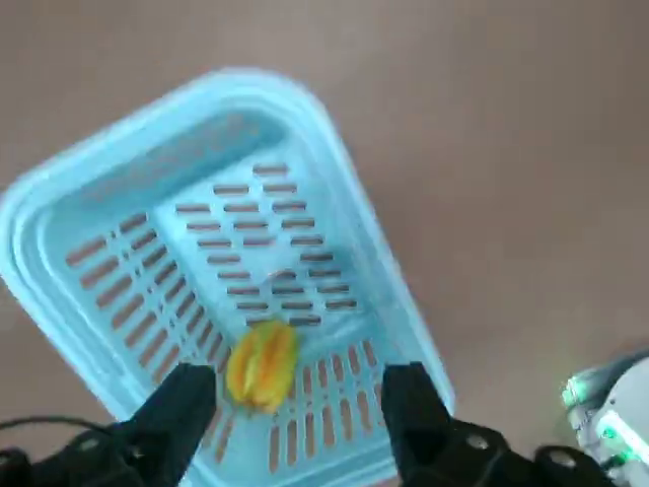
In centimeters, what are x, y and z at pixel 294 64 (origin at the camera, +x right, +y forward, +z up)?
(-3.2, 38.2, 17.9)

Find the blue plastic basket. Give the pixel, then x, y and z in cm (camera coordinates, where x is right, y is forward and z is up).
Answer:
(243, 81), at (-4.7, 21.9, 9.3)

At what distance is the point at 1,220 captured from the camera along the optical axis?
236 millimetres

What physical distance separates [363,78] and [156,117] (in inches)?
9.21

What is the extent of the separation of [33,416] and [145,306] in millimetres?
305

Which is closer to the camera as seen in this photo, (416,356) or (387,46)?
(416,356)

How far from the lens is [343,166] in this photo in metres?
0.24

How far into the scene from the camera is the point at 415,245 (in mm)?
447

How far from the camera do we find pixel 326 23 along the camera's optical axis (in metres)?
0.37

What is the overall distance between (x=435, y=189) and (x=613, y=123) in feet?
0.66

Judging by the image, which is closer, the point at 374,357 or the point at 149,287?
the point at 149,287

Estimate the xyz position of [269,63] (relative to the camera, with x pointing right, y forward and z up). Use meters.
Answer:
(-0.057, 0.381, 0.180)

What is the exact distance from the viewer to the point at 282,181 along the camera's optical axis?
16.30 inches

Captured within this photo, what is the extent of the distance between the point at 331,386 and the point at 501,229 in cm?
25.8

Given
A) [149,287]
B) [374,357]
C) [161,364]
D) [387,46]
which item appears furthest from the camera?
[374,357]

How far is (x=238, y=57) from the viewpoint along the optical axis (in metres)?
0.38

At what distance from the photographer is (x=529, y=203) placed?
1.439ft

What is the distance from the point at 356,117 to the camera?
0.40 m
